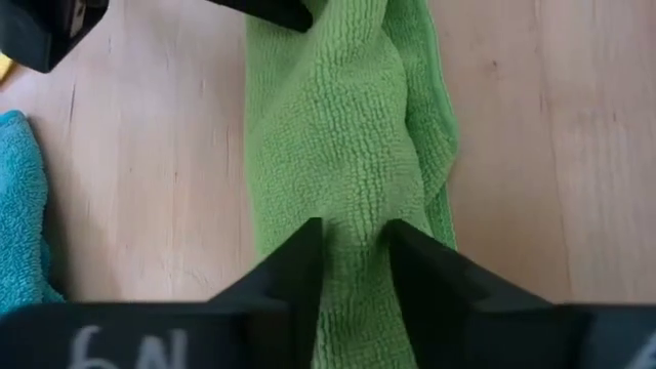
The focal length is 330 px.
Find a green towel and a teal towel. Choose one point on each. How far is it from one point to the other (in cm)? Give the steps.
Green towel: at (352, 134), depth ≈ 11.1 cm
Teal towel: at (26, 288), depth ≈ 18.3 cm
Difference across the image ≈ 19.1 cm
Depth difference = 18.3 − 11.1 = 7.2 cm
Total distance = √(difference across the image² + depth difference²) = √(19.1² + 7.2²) = 20.4 cm
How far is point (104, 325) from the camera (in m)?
0.035
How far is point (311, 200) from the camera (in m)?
0.118
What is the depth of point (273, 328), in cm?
5.4
